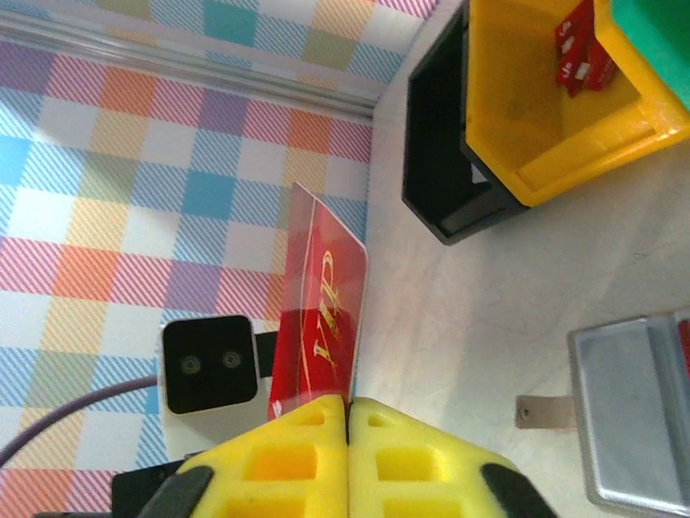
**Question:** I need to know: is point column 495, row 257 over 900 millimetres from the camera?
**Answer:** Nope

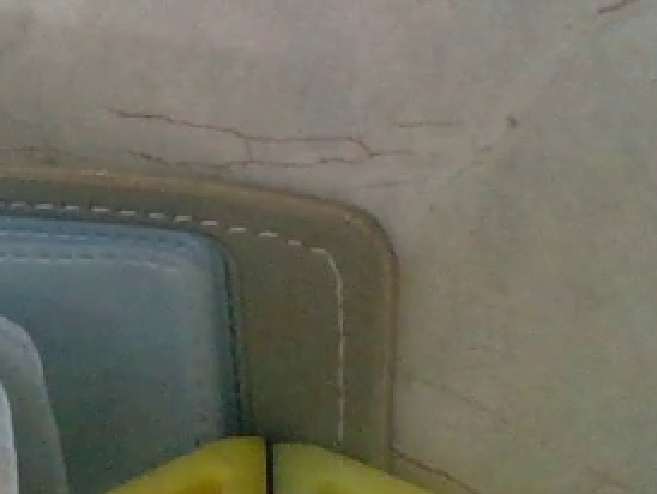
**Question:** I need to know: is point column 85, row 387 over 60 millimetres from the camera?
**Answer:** Yep

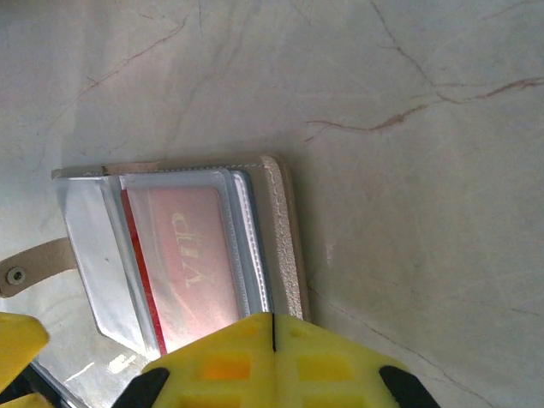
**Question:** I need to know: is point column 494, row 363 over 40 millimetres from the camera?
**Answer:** Yep

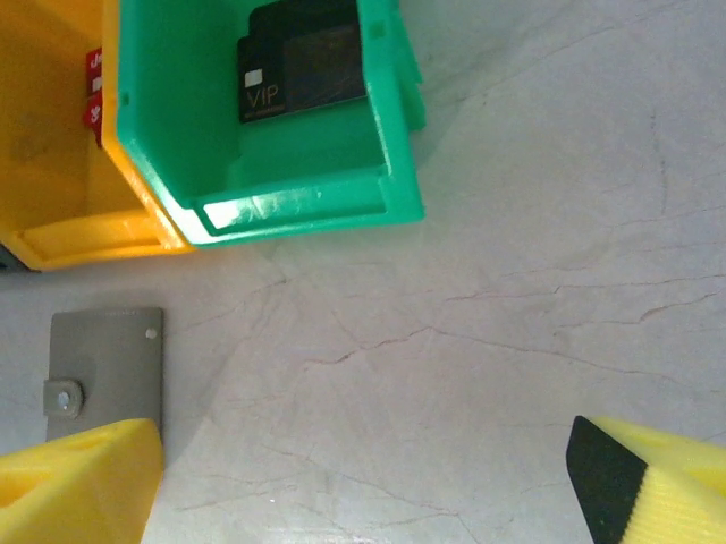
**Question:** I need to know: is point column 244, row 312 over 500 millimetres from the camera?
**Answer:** Nope

